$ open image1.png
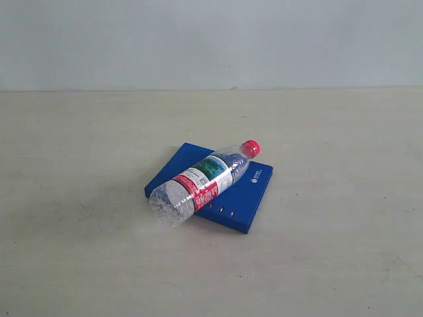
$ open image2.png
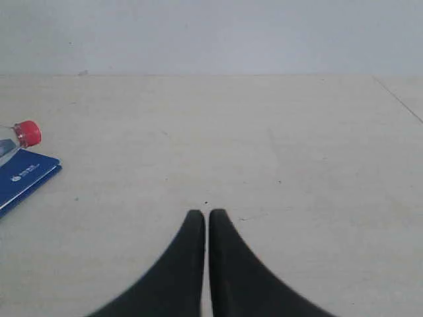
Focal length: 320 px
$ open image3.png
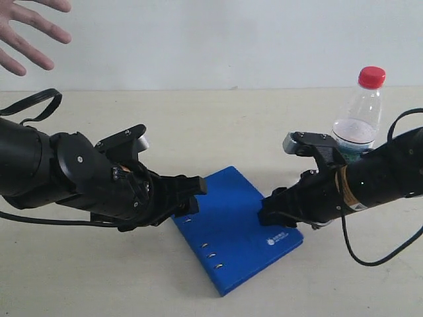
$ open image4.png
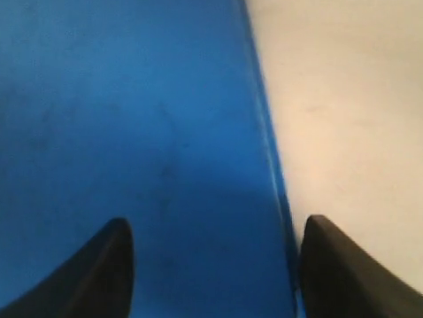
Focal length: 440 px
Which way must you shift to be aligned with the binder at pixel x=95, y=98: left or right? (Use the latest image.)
left
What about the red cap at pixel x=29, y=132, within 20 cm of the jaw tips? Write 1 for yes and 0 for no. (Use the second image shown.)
0
